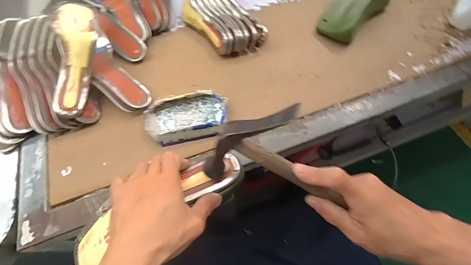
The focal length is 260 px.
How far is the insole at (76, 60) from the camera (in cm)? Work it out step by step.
Edges: (75, 4), (75, 118)
Real span ~ 19.6 cm
Span in pixels = 118 - 4 = 114 px
Distance = focal length * real span / span in pixels = 260 * 19.6 / 114 = 44.7 cm
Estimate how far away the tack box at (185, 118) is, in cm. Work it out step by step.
Edges: (144, 126), (227, 108)
Real span ~ 14.3 cm
Span in pixels = sqrt((227 - 144)**2 + (126 - 108)**2) = 85 px
Distance = focal length * real span / span in pixels = 260 * 14.3 / 85 = 43.7 cm
